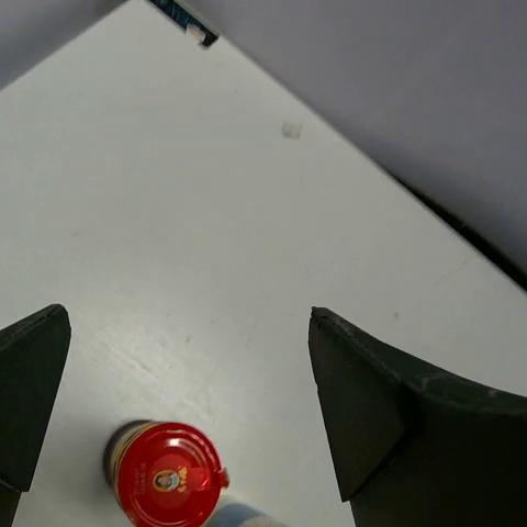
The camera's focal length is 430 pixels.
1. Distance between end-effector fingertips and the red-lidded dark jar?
Around 15.7 cm
